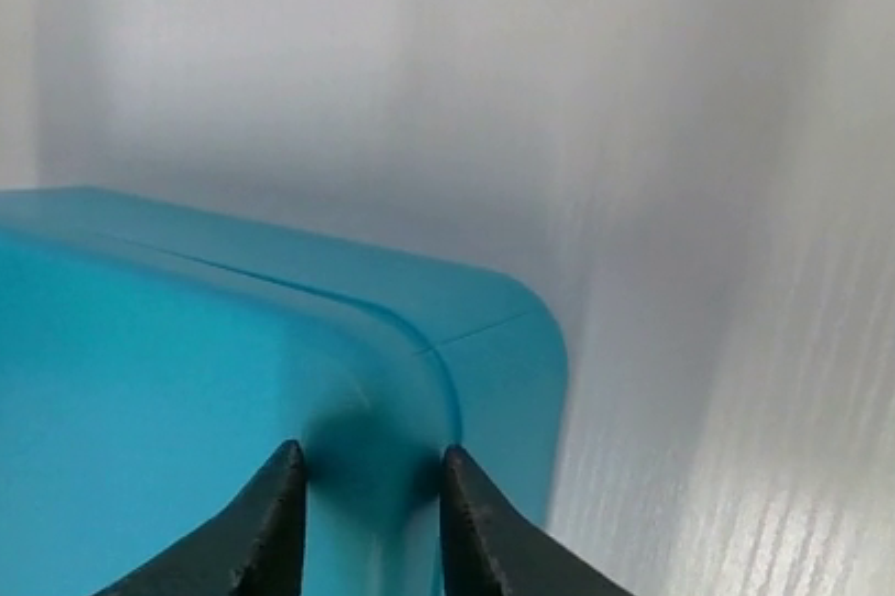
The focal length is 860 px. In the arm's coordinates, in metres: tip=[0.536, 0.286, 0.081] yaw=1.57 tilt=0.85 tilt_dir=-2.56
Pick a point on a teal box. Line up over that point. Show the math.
Teal box: at (146, 344)
Spot straight below the gripper: (374, 463)
Offset right in the image ≈ -0.052 m
Offset up in the image ≈ 0.016 m
Image right, in the arm's axes = (cos(yaw), sin(yaw)) = (cos(1.57), sin(1.57)) = (0.001, 1.000)
Image up, in the arm's axes = (-sin(yaw), cos(yaw)) = (-1.000, 0.001)
Move = offset right × image right + offset up × image up = -0.052 × (0.001, 1.000) + 0.016 × (-1.000, 0.001) = (-0.016, -0.052) m
New position = tip + move = (0.536, 0.286) + (-0.016, -0.052) = (0.520, 0.234) m
Distance to move = √((-0.016)² + (-0.052)²) = 0.054 m
Lined up to begin with (within 0.02 m)? 0.054 ≥ 0.02, so no
